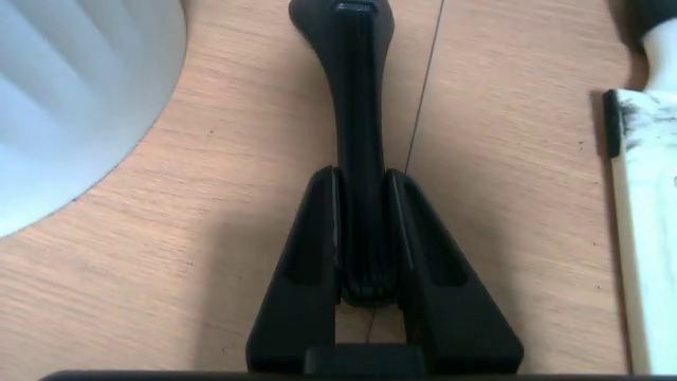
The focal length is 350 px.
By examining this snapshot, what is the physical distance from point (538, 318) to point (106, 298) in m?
0.157

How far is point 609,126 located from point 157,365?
0.203 metres

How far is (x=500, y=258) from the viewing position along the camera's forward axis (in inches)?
5.35

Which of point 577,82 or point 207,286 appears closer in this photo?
point 207,286

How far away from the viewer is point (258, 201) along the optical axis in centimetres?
14.3

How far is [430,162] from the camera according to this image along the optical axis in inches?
6.06

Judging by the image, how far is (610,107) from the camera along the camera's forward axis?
0.497ft

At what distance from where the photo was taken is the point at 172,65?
0.161m

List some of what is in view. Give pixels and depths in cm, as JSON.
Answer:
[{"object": "black utensil", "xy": [354, 85], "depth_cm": 14.6}]

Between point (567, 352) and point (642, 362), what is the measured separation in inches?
0.92

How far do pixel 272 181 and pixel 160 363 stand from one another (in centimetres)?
7.6

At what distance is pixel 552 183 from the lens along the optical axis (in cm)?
15.2

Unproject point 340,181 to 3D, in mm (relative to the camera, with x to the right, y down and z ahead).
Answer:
(1, -3, 136)

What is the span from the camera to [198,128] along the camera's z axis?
0.513ft

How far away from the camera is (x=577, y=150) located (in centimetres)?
15.9

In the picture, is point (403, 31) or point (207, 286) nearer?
point (207, 286)

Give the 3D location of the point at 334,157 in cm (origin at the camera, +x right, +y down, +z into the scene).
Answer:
(-0.1, -1.4, 15.3)
